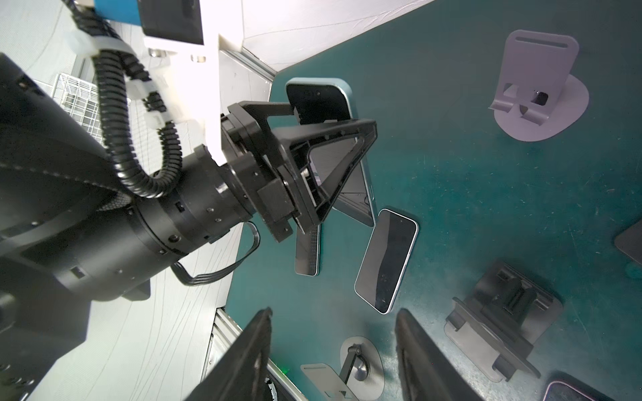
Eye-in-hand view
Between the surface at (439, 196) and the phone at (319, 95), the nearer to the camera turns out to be the phone at (319, 95).
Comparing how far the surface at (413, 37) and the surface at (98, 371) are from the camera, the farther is the surface at (98, 371).
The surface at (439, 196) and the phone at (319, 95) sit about twenty-six centimetres from each other.
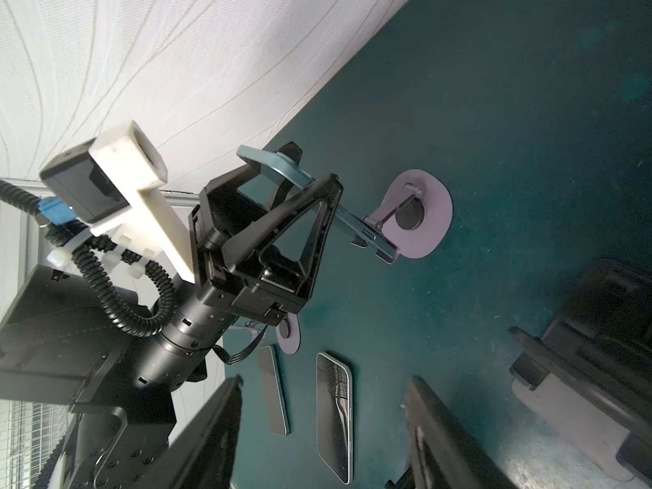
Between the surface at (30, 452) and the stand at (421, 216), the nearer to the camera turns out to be the stand at (421, 216).
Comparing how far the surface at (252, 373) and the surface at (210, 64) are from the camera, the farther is the surface at (252, 373).
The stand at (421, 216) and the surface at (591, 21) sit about seventeen centimetres from each other.
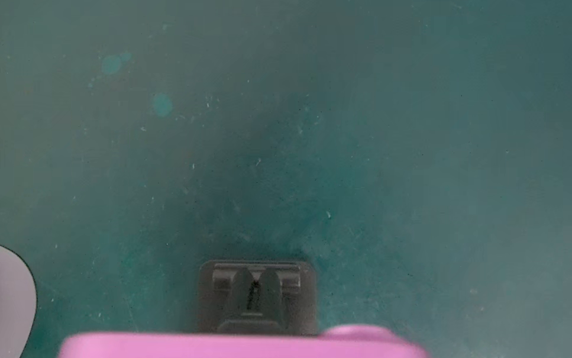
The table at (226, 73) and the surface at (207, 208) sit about nine centimetres from each other.
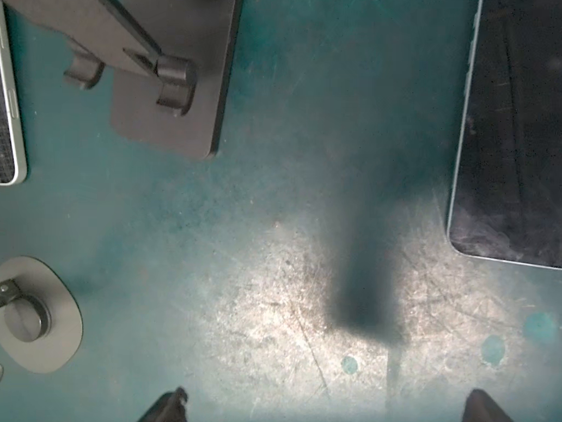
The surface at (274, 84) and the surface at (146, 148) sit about nine centimetres from each other.
